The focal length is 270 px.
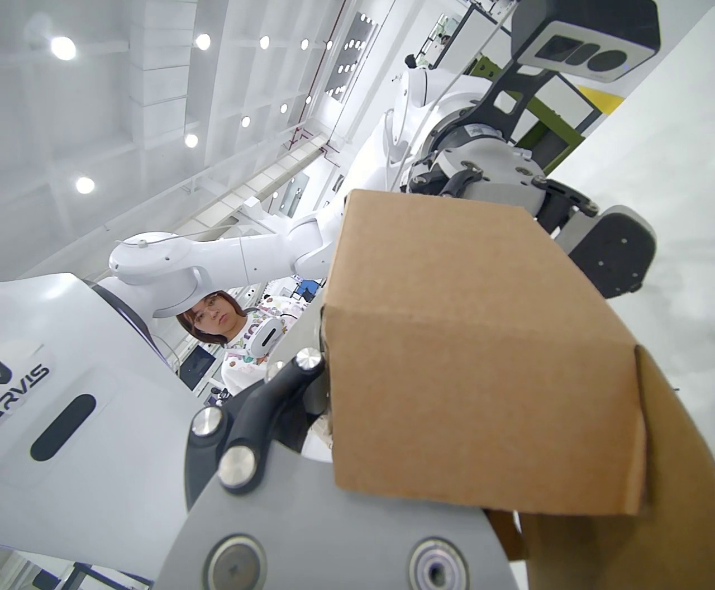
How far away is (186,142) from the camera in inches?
167.35

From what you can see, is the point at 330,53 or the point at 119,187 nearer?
the point at 119,187

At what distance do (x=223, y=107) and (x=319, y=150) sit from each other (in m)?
2.086

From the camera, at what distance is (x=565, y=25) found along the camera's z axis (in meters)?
0.108

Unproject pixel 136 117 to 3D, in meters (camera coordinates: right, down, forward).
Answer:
(-3.026, -2.234, 3.473)

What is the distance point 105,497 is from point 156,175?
17.009 ft

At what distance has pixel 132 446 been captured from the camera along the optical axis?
275 mm

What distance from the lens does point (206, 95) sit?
3942mm

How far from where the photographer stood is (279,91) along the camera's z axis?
511.6 cm

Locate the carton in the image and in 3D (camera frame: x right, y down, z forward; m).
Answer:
(465, 357), at (0.025, 0.018, 0.059)

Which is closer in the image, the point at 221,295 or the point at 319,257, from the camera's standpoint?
the point at 319,257

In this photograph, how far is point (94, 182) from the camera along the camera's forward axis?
3376 millimetres

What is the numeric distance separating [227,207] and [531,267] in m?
5.732

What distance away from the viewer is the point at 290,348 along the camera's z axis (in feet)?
0.303

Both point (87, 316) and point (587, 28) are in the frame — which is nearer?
point (587, 28)

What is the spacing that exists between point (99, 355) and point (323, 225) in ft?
1.104

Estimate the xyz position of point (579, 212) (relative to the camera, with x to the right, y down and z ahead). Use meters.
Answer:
(0.135, -0.039, 0.152)

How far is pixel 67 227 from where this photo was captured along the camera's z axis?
3.186 meters
